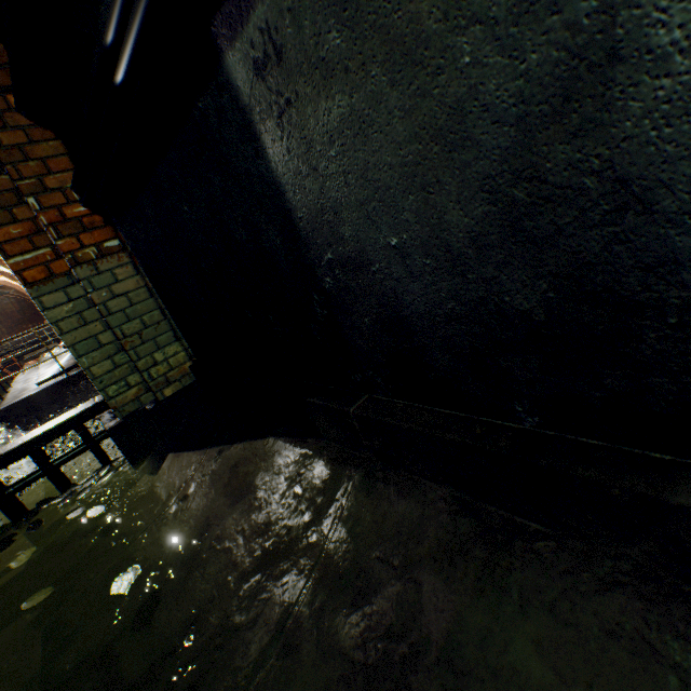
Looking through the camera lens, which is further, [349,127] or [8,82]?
[8,82]

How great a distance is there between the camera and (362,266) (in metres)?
1.03

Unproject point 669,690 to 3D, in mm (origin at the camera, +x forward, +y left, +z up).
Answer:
(621, -583, -620)

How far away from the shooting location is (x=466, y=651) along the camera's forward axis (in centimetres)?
84

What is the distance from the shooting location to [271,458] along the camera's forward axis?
5.68 ft

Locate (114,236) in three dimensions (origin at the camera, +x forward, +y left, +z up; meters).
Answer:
(2.47, 1.65, 0.78)

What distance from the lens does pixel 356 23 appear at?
69cm

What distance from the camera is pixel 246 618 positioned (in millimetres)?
1272

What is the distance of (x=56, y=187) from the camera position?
7.41 ft

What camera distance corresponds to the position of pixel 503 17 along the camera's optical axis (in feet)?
1.77

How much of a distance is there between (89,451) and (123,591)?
2.57 meters

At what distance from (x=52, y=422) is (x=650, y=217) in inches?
141

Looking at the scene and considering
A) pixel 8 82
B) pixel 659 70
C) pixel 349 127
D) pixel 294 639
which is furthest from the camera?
pixel 8 82

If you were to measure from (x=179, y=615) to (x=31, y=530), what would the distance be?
1.67 metres

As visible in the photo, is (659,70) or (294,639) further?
(294,639)

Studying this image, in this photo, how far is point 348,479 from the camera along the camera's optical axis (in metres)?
1.34

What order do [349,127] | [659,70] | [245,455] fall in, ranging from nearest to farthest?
[659,70] → [349,127] → [245,455]

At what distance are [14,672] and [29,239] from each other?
2425 mm

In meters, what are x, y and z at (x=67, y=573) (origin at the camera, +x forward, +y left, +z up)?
(1.97, 1.59, -1.31)

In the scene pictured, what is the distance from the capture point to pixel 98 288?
242 cm

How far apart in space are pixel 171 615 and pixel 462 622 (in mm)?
1244

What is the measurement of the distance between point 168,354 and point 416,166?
8.39ft

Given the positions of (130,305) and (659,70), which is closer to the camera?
(659,70)
